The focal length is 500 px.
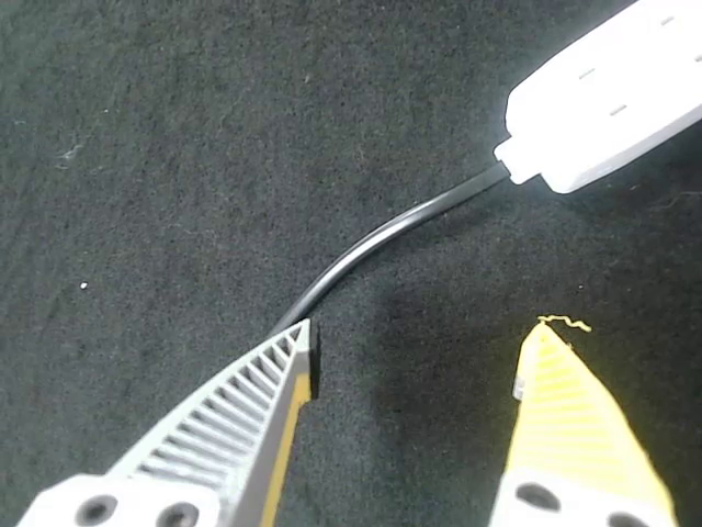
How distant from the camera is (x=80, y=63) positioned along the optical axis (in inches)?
7.47

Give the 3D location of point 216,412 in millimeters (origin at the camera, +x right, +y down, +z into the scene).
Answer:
(-24, 30, 97)

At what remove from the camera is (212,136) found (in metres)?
0.169

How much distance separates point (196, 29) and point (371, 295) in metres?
0.114

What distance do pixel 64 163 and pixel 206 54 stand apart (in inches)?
2.62

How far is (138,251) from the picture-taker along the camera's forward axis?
0.557 ft

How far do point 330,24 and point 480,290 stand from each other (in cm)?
9.8

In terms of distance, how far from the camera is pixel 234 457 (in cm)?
8.5

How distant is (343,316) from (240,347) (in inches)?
1.35

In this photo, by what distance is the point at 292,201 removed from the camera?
0.515ft

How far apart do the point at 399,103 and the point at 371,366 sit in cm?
7.9

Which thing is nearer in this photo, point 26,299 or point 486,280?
point 486,280

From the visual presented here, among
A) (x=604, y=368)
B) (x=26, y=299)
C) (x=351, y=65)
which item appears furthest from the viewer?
(x=26, y=299)

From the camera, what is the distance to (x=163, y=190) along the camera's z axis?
171 millimetres

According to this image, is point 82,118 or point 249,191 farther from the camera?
point 82,118

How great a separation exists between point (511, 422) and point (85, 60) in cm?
19.3

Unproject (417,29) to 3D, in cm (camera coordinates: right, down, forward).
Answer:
(2.4, -7.0, 15.4)

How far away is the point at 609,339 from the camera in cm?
12.7

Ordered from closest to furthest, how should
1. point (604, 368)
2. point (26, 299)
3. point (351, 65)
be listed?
point (604, 368), point (351, 65), point (26, 299)

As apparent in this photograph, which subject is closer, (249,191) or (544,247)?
(544,247)

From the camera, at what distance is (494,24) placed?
148 millimetres

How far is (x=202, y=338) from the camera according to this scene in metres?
0.158

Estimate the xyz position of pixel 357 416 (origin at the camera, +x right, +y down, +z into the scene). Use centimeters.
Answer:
(0.5, 4.5, 14.1)
